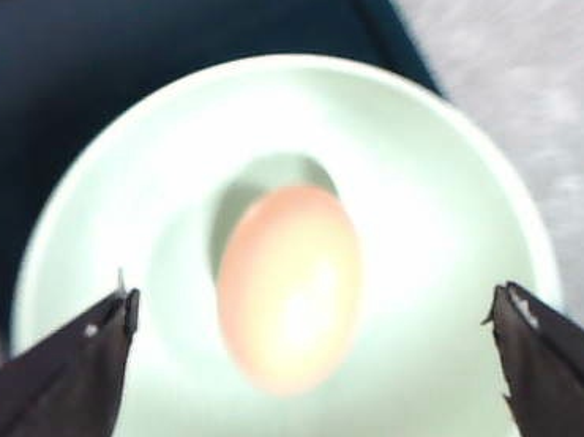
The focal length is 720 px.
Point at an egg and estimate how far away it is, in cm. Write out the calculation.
Pixel: (291, 268)
Opposite edges: (289, 186), (289, 393)
Apparent size = 393 - 186 = 207 px
True size ≈ 6.4 cm
Depth = focal length × true size / apparent size = 720 × 6.4 / 207 = 22.3 cm
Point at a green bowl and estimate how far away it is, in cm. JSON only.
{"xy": [406, 431], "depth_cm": 21.1}
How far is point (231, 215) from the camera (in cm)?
23.4
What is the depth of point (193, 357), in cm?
23.1
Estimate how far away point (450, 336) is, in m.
0.214
